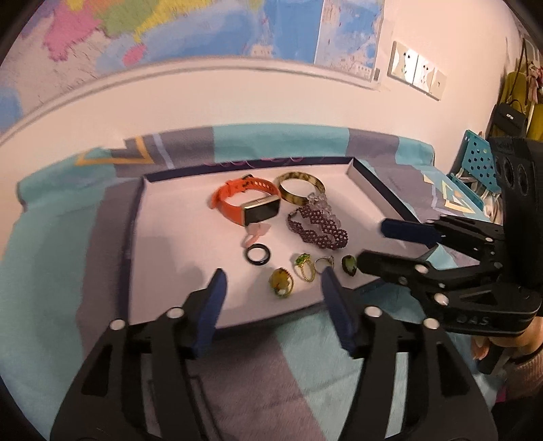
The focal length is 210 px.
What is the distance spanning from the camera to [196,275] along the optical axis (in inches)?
6.37

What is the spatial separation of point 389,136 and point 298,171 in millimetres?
303

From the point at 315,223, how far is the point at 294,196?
0.155 ft

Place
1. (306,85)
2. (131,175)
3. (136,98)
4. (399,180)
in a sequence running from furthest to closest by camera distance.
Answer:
(399,180) → (306,85) → (131,175) → (136,98)

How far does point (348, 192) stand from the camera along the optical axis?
27.6 centimetres

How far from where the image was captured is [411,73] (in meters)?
0.308

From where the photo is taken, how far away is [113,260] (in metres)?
0.154

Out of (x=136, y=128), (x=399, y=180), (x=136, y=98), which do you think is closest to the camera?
(x=136, y=98)

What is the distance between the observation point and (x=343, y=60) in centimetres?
27.4

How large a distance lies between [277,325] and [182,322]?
8.6 cm

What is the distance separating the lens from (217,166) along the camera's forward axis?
0.239m

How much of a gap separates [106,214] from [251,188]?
0.187 meters

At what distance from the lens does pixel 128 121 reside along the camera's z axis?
236mm

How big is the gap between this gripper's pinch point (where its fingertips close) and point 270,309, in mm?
40

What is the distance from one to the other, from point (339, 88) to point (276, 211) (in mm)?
275

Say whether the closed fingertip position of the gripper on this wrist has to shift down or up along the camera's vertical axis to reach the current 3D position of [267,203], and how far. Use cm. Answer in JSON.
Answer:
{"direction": "up", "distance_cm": 5.0}

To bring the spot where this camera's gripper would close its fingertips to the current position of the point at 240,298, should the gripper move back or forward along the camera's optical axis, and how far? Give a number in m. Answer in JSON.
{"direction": "forward", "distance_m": 0.023}

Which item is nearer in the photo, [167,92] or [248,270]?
[248,270]

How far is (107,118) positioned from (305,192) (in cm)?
32.0

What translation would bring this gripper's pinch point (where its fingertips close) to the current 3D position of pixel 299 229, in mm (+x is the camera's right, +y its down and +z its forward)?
(27, -24, 81)

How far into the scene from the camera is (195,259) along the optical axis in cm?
17.3

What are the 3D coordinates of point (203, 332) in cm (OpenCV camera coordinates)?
(-2.8, 4.6, 7.1)

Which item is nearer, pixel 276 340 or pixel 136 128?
pixel 276 340

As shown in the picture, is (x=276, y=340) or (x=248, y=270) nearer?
(x=276, y=340)

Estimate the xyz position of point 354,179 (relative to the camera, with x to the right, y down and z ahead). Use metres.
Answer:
(0.125, -0.061, 0.301)

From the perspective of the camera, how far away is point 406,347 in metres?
0.058

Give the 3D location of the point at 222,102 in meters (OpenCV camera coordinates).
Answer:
(-0.078, -0.177, 0.276)
